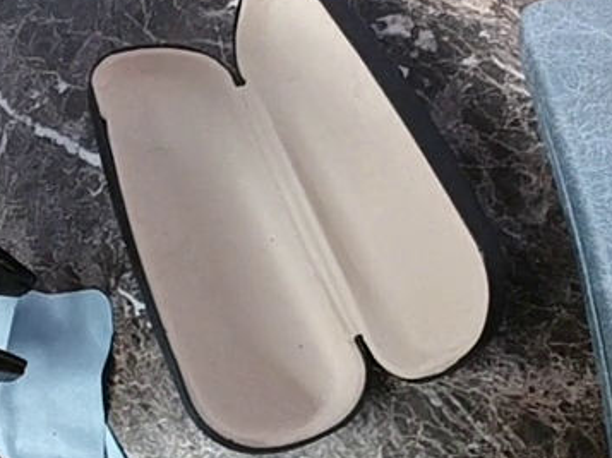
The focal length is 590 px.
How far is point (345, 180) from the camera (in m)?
0.194
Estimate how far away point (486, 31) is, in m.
0.204
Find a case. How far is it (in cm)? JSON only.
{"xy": [306, 225], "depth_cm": 19.7}
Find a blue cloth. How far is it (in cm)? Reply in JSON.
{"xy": [42, 421], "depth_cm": 22.3}
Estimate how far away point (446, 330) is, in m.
0.157
